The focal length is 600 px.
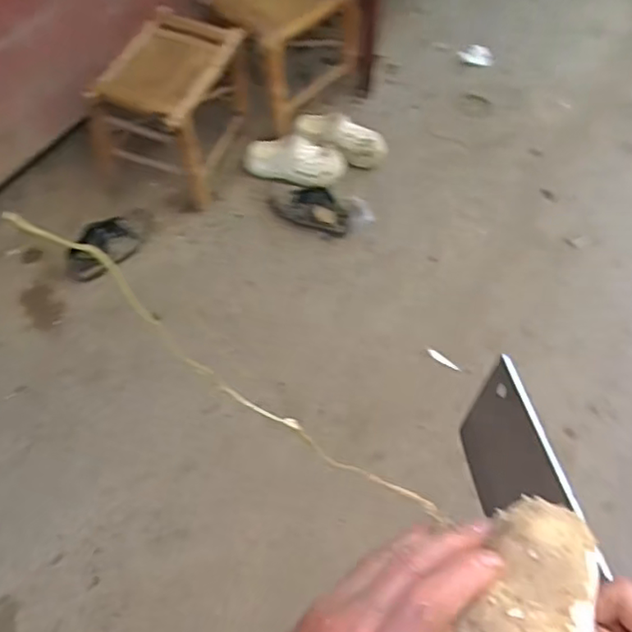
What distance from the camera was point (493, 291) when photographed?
4.902 feet

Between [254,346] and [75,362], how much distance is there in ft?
1.355

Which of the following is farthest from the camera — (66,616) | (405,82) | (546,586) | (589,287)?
(405,82)

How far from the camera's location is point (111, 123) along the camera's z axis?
151.2 centimetres

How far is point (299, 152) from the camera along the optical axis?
1584 mm

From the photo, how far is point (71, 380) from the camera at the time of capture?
4.500 feet

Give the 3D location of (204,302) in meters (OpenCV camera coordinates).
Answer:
(-0.271, -0.033, 1.467)

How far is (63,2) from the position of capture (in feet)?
4.812

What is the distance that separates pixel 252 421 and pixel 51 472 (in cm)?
42.4

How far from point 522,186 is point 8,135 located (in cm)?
133.5

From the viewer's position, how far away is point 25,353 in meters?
1.389

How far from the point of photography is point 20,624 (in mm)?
1111

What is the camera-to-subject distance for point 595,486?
1.225 meters

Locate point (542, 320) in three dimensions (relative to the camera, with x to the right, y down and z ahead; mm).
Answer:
(536, 11, 1430)

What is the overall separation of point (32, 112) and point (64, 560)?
109.4 centimetres

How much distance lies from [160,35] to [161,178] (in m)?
0.348

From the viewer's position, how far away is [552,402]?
129.5cm

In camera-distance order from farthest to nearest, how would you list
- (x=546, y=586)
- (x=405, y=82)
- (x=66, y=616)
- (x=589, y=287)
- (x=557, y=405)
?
(x=405, y=82) > (x=589, y=287) > (x=557, y=405) > (x=66, y=616) > (x=546, y=586)

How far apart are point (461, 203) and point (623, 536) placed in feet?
2.870

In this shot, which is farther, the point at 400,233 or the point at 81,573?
the point at 400,233

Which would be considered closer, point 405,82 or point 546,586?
point 546,586

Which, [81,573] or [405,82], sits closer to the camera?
[81,573]

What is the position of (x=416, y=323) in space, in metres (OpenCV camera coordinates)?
(0.233, 0.018, 1.395)
